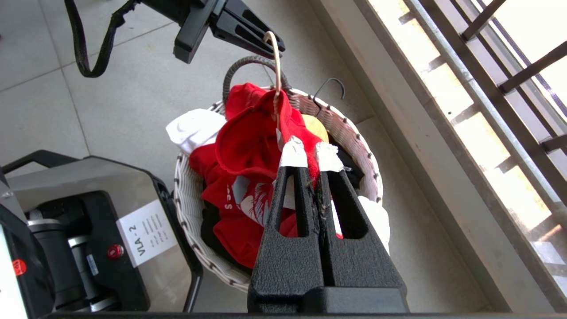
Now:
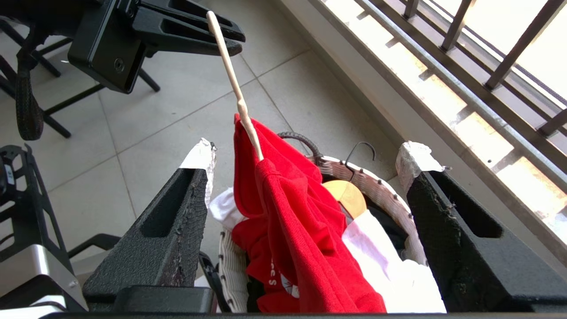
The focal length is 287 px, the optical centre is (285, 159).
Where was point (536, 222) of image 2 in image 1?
[478, 173]
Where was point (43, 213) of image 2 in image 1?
out of view
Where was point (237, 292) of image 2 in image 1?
[191, 216]
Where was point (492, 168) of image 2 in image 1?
[451, 120]
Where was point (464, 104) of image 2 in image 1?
[437, 54]
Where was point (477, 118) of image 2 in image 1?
[447, 69]
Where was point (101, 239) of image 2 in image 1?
[43, 156]
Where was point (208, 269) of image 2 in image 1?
[163, 194]
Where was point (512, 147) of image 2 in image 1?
[472, 102]
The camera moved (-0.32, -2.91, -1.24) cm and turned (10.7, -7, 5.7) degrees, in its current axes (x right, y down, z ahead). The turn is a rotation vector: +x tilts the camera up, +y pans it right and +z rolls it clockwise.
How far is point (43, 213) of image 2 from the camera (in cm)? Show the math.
Same point in image 1: out of view, so can't triangulate
Depth ≈ 48.1 cm
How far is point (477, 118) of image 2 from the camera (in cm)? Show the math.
Same point in image 1: (447, 69)
Lens distortion: small
Corrected for the turn = (447, 69) rotated by (-10.7, 7, -5.7) degrees = (480, 103)
Shift in y = 103 − 118 = -15 px
Pixels from centre = 103 − 159 = -56 px
Depth = (focal length × move down − pixels from centre × move ahead) ÷ shift = (287 × (-2.91) − (-56) × (-1.24)) ÷ (-15) = (-835.17 − 69.44) ÷ (-15) = -904.61 ÷ (-15) = 60.3 cm
